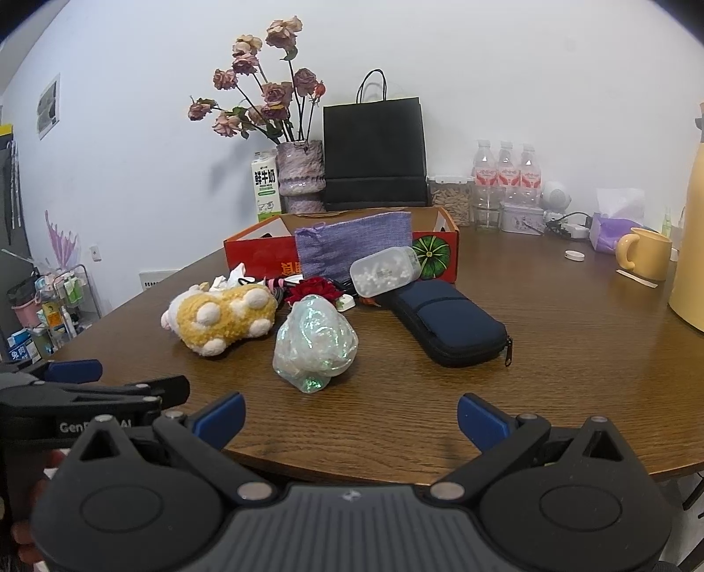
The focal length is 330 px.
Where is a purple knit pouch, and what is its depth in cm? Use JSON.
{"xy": [328, 249], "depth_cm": 38.4}
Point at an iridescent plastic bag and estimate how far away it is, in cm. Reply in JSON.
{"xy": [316, 340], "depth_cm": 22.8}
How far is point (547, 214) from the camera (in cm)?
70.3
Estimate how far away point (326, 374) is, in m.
0.237
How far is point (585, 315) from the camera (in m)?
0.317
